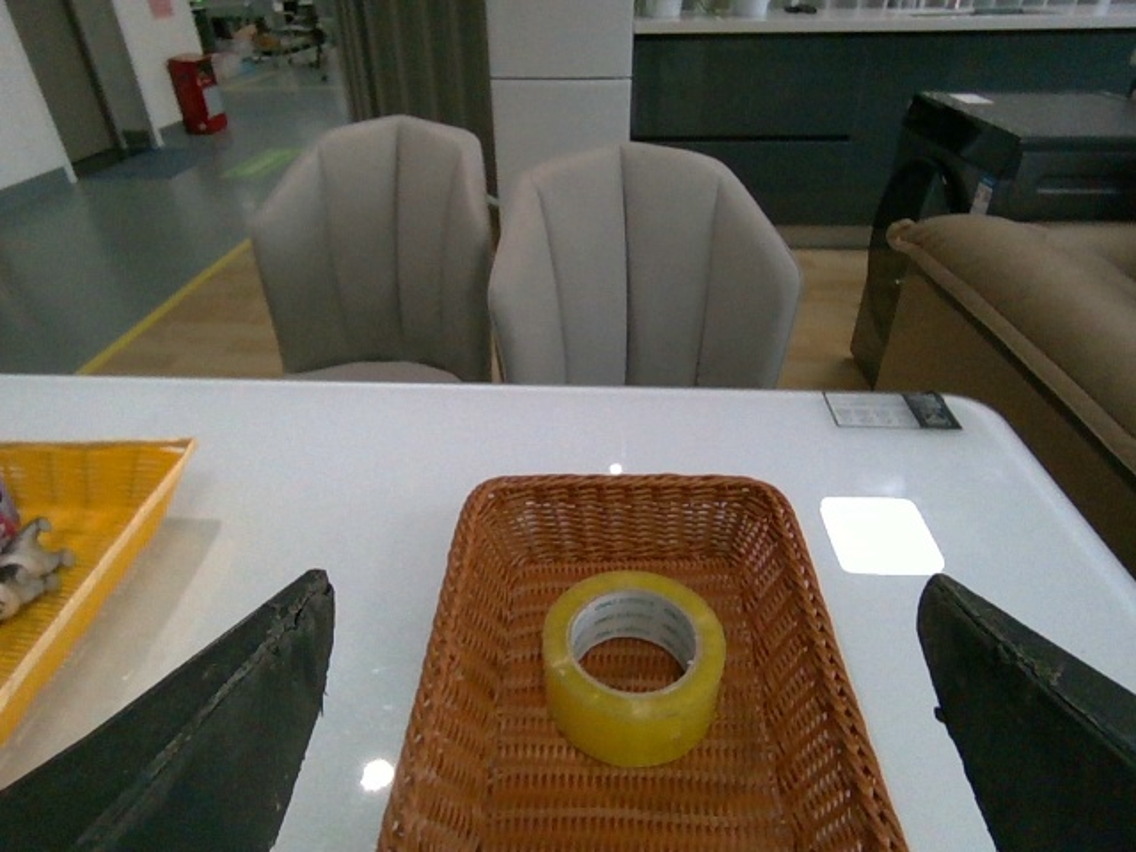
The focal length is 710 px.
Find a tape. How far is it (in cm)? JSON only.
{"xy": [629, 728], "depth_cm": 38.8}
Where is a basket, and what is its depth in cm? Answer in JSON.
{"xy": [783, 773], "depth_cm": 40.8}
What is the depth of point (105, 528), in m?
0.598
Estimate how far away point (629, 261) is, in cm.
112.6
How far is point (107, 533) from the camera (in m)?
0.592
